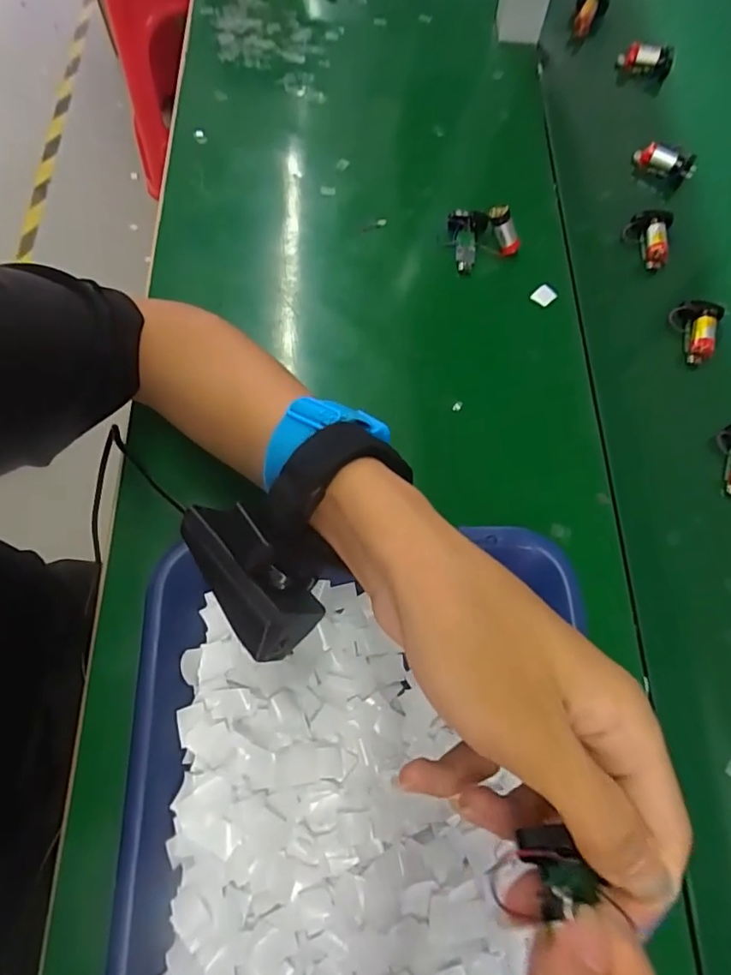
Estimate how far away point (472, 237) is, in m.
0.436
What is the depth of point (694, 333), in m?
0.435
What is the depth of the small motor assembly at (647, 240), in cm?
48.2
